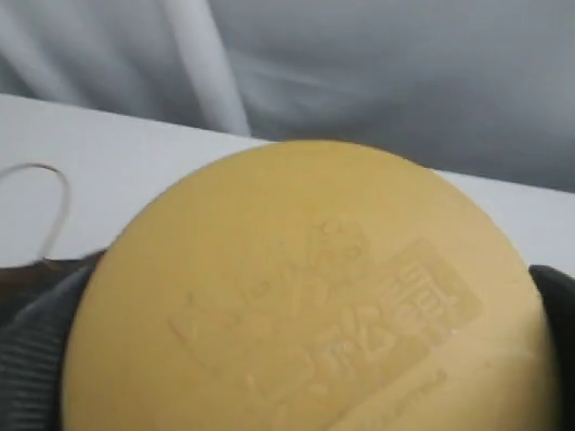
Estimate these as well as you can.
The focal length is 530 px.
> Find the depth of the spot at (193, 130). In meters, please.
The spot at (193, 130) sits about 0.782m away.
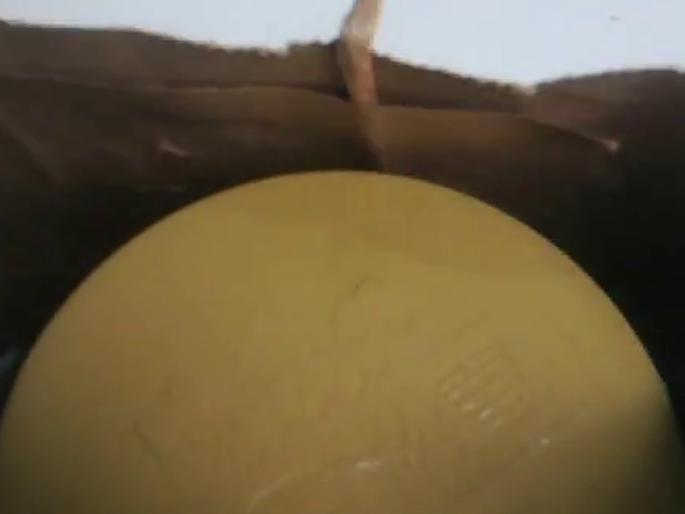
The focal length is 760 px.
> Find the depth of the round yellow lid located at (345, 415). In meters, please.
The round yellow lid located at (345, 415) sits about 0.077m away.
